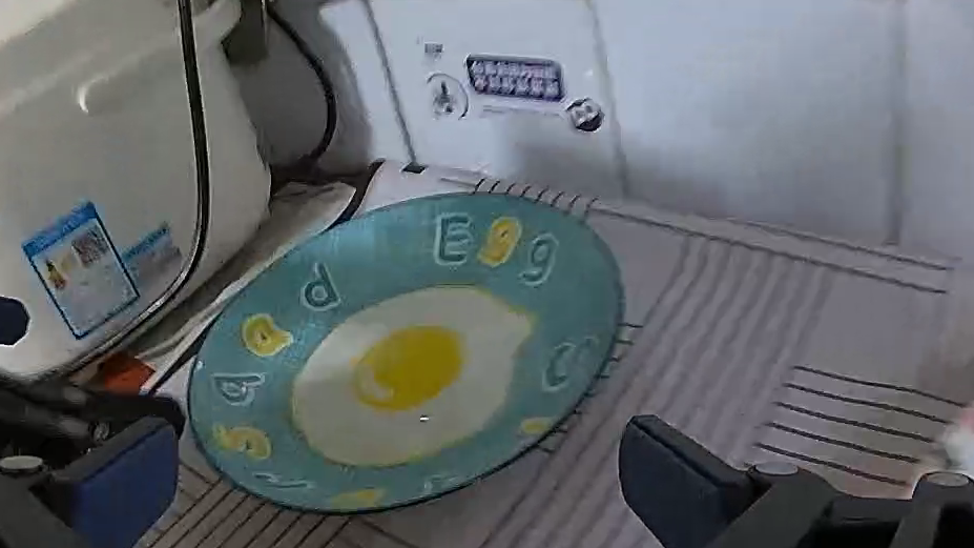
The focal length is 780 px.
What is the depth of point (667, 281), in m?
0.35
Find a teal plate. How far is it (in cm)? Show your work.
Location: (428, 337)
Edge pixels: (203, 449), (612, 257)
Apparent size = √((612 - 203)² + (449 - 257)²) = 452 px
Actual size ≈ 19.4 cm
Distance = focal length × actual size / apparent size = 780 × 19.4 / 452 = 33.5 cm
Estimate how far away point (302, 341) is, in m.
0.39
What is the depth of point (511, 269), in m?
0.38
